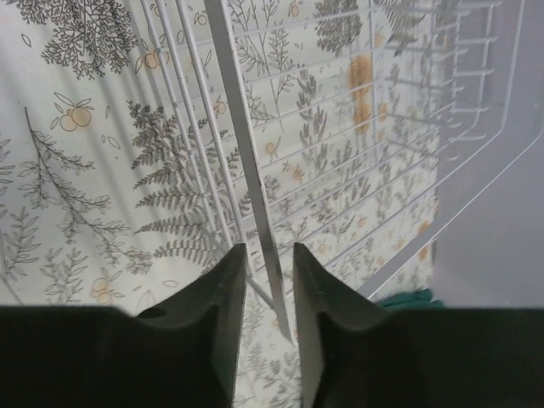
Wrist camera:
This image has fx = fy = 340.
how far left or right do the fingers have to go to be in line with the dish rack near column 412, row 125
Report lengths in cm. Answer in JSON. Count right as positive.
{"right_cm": 17.4}

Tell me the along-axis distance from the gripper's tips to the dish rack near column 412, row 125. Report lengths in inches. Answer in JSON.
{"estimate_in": 10.3}

